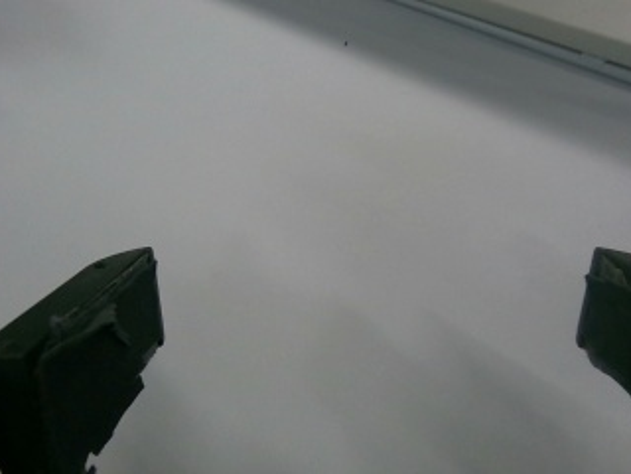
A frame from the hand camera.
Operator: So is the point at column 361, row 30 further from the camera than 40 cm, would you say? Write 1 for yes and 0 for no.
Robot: 0
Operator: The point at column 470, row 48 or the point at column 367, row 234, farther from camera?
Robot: The point at column 470, row 48.
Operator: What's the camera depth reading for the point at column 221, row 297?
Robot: 14.6 cm.
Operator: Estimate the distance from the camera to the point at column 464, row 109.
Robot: 17.6 cm.
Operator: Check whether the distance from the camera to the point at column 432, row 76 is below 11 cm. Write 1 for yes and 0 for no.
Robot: 0
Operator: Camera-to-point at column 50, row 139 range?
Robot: 20.1 cm.
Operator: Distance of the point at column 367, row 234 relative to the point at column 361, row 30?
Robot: 12.0 cm.
